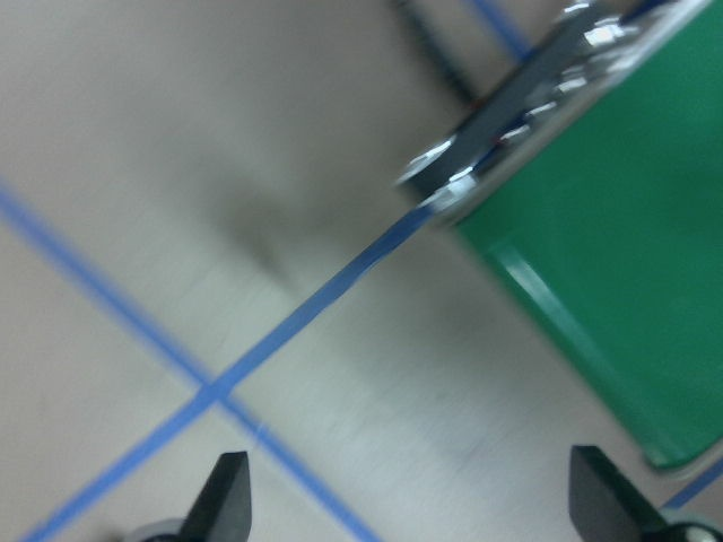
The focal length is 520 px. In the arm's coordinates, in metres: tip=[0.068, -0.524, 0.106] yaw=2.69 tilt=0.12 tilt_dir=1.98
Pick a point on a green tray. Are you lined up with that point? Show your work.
Green tray: at (601, 236)
Spot straight below the gripper: (370, 342)
Gap right in the image ~ 0.100 m
Gap up in the image ~ 0.057 m
Image right, in the arm's axes = (cos(yaw), sin(yaw)) = (cos(2.69), sin(2.69)) = (-0.900, 0.436)
Image up, in the arm's axes = (-sin(yaw), cos(yaw)) = (-0.436, -0.900)
Move = gap right * image right + gap up * image up = 0.100 * (-0.900, 0.436) + 0.057 * (-0.436, -0.900) = (-0.115, -0.008) m
Goal = tip + move = (0.068, -0.524) + (-0.115, -0.008) = (-0.047, -0.532) m
Distance to move = sqrt((-0.115)**2 + (-0.008)**2) = 0.115 m
Lined up (within 0.02 m)? 0.115 >= 0.02, so no
